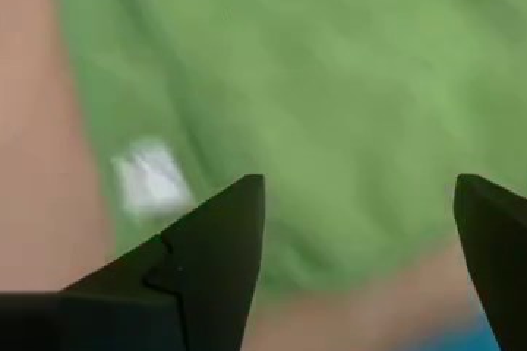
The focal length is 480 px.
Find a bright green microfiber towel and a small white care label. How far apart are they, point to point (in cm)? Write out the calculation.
Bright green microfiber towel: at (328, 32), depth ≈ 18.7 cm
Small white care label: at (155, 189), depth ≈ 15.5 cm
Difference in the image plane ≈ 8.0 cm
Depth difference = 18.7 - 15.5 = 3.2 cm
Total distance = √(difference in the image plane² + depth difference²) = √(8.0² + 3.2²) = 8.6 cm
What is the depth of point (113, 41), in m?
0.166
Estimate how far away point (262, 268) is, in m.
0.155
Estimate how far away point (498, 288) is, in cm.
8.7
